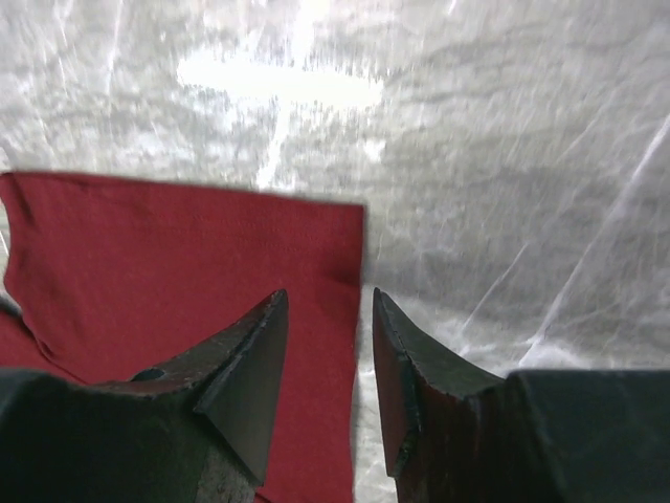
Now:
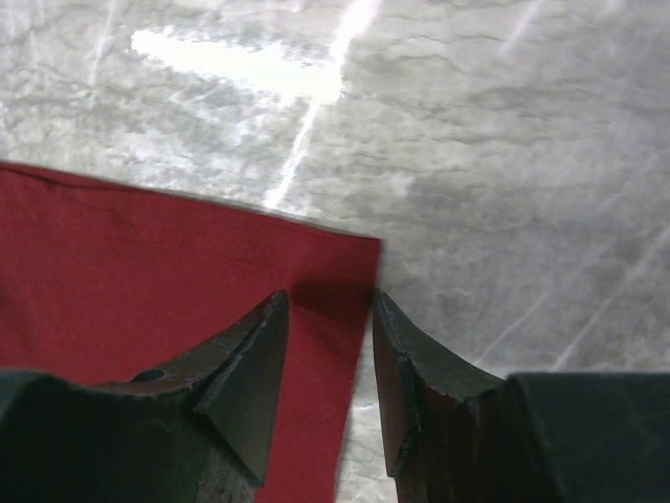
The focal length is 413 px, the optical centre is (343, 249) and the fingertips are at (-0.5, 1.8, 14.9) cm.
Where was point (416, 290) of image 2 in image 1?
[401, 251]
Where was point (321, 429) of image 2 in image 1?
[331, 394]
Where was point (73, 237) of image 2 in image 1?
[106, 231]
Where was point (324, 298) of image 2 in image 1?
[319, 267]
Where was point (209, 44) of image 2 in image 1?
[196, 44]
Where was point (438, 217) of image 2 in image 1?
[412, 178]
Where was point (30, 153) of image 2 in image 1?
[67, 161]
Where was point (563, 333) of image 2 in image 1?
[551, 282]
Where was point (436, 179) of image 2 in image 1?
[405, 141]
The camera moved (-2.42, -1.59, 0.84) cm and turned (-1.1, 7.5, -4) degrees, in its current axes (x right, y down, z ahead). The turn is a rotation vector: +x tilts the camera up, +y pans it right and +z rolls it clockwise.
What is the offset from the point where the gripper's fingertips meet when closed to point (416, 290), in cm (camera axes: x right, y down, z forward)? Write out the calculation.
Same point in image 1: (401, 251)
Lens distortion: small
Without the rotation = (401, 251) rotated by (1.1, -7.5, 4) degrees = (347, 245)
Shift in x = 347 - 416 = -69 px
Pixels from centre = 347 - 343 = 4 px
Depth = (focal length × move right - pixels from centre × move ahead) / shift = (413 × (-2.42) - 4 × 0.84) / (-69) = (-999.46 - 3.36) / (-69) = -1002.82 / (-69) = 14.5 cm
Right of the camera = (x - centre x) × depth / focal length = (416 - 343) × 14.5 / 413 = 2.6 cm
Down from the camera = (y - centre y) × depth / focal length = (290 - 249) × 14.5 / 413 = 1.4 cm
From the fingertips = (right, down, depth) - fingertips = (2.6, 1.4, 14.5) - (-0.5, 1.8, 14.9) = (3.1, -0.4, -0.4) cm
If I closed now, would that point be between the fingertips? maybe
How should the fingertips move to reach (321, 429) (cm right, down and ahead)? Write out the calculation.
Same point in image 1: (331, 394)
Lens distortion: small
Without the rotation = (331, 394) rotated by (1.1, -7.5, 4) degrees = (267, 384)
Shift in x = 267 - 321 = -54 px
Pixels from centre = 267 - 343 = -76 px
Depth = (focal length × move right - pixels from centre × move ahead) / shift = (413 × (-2.42) - (-76) × 0.84) / (-54) = (-999.46 - (-63.84)) / (-54) = -935.62 / (-54) = 17.3 cm
Right of the camera = (x - centre x) × depth / focal length = (321 - 343) × 17.3 / 413 = -0.9 cm
Down from the camera = (y - centre y) × depth / focal length = (429 - 249) × 17.3 / 413 = 7.5 cm
From the fingertips = (right, down, depth) - fingertips = (-0.9, 7.5, 17.3) - (-0.5, 1.8, 14.9) = (-0.4, 5.7, 2.4) cm
If I closed now, would that point be between the fingertips? no
